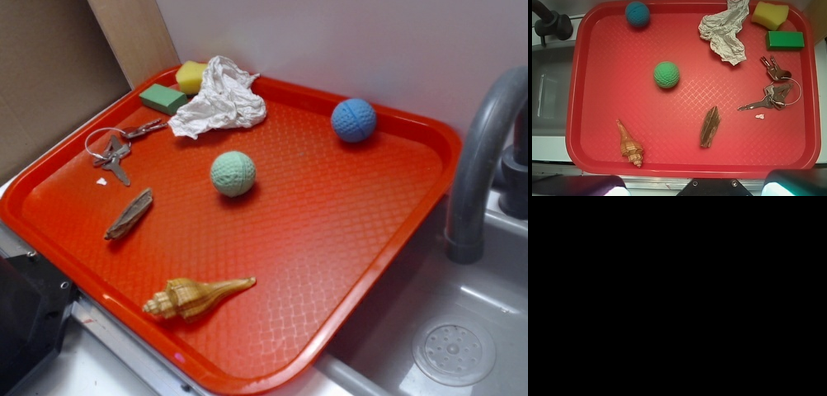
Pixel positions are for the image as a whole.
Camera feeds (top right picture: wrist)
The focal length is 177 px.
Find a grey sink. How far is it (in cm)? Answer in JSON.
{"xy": [543, 99], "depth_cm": 32.6}
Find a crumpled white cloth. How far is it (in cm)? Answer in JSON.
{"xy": [724, 30], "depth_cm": 29.4}
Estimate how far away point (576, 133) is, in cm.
30.0
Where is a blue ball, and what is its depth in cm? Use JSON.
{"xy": [637, 14], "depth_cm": 29.4}
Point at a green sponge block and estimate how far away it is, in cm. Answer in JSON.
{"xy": [785, 40], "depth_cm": 30.3}
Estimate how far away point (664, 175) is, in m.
0.281
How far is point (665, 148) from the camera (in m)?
0.299
